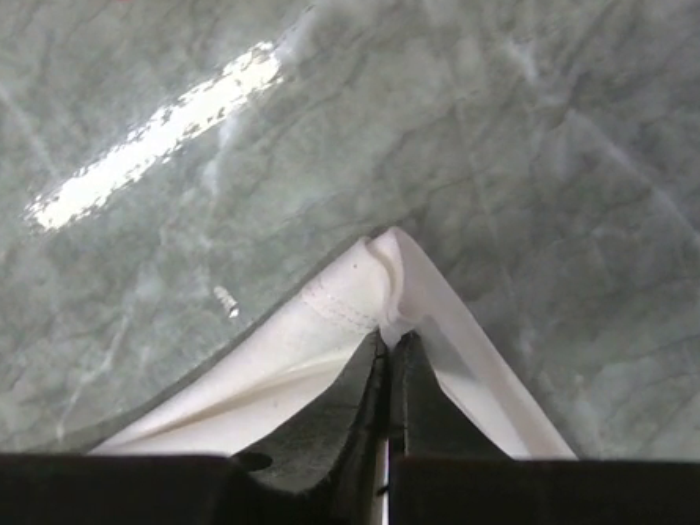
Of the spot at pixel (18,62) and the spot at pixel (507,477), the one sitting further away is the spot at pixel (18,62).
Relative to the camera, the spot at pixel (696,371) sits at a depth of 145 mm.
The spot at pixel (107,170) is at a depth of 152 mm.
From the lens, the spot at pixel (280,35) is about 133 mm away.
